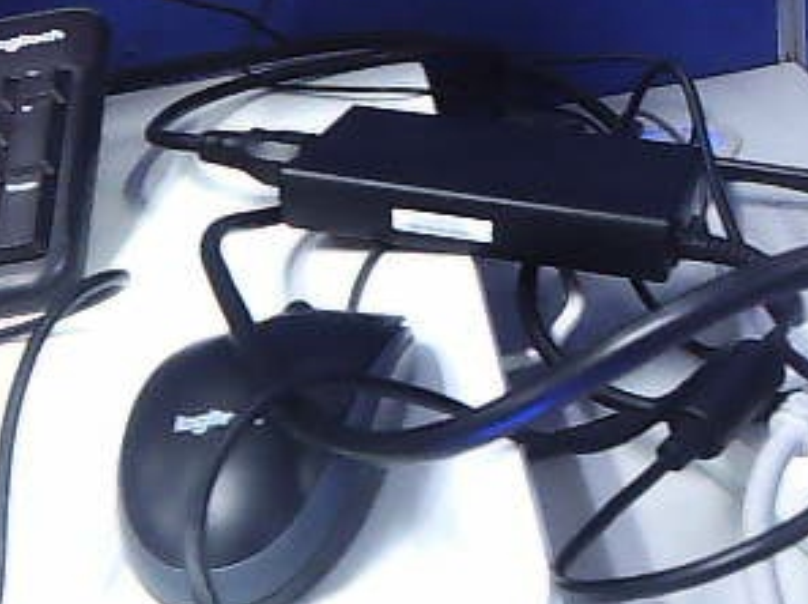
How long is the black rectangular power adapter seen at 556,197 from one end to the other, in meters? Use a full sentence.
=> The real-world length of the black rectangular power adapter seen at 556,197 comes to approximately 0.139 m.
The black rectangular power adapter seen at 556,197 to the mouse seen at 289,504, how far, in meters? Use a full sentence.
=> The black rectangular power adapter seen at 556,197 and the mouse seen at 289,504 are 0.165 m apart.
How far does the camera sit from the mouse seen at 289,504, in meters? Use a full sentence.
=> The estimated depth of the mouse seen at 289,504 from the camera is 0.265 m.
